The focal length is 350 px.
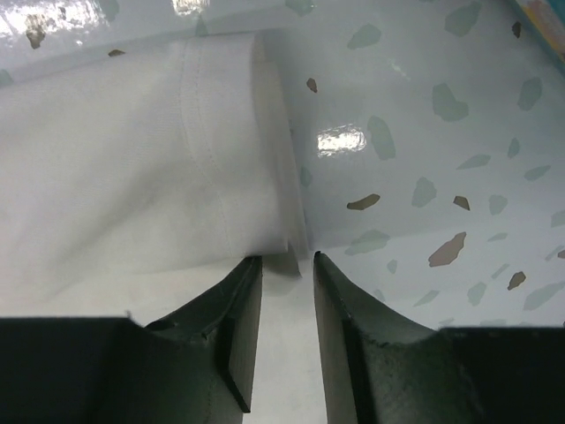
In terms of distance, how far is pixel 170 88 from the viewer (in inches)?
4.15

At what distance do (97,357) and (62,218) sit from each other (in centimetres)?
11.5

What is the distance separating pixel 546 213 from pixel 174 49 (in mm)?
173

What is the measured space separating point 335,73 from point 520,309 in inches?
6.77

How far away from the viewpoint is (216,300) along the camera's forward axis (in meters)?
0.091

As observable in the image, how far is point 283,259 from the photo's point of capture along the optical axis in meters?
0.157

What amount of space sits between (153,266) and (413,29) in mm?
133

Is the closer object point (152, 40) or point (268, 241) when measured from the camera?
point (152, 40)

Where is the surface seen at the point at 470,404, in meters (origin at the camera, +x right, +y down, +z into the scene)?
(0.015, 0.016, 0.029)

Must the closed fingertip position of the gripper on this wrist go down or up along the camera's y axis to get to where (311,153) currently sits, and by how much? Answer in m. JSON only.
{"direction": "up", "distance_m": 0.043}

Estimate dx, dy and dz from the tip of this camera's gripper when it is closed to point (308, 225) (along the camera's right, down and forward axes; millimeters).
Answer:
(10, -14, 3)

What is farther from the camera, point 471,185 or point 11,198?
point 471,185

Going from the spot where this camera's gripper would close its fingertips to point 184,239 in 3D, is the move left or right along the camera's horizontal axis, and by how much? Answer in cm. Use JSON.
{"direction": "left", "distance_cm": 4.0}

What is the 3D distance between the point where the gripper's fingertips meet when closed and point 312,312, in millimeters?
46

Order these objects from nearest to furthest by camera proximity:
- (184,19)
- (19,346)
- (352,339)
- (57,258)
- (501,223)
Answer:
(19,346), (352,339), (184,19), (57,258), (501,223)

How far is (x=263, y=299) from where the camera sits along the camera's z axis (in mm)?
172

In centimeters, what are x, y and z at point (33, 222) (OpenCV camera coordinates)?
(-9.4, 0.2, 12.6)

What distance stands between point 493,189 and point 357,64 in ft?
0.276

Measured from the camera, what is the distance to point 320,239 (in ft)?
0.515

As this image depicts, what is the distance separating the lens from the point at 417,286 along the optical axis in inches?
7.02

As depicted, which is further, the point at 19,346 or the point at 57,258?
the point at 57,258

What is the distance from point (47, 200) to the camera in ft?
0.399

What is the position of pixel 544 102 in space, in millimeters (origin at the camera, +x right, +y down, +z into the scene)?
(99, -45, 133)

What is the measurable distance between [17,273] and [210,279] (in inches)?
3.07

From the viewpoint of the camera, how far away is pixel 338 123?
5.11 inches

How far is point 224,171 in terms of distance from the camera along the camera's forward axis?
0.395ft

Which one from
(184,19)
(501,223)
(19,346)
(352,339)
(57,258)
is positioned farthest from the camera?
(501,223)
